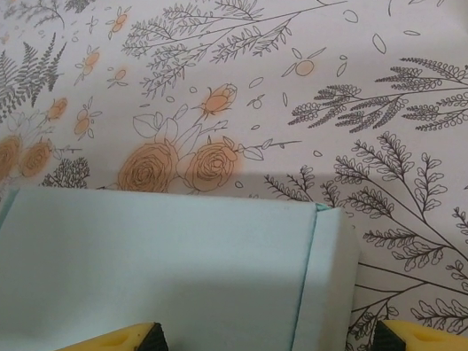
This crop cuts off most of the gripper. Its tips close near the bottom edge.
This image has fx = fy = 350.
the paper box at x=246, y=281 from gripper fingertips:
1.6 cm
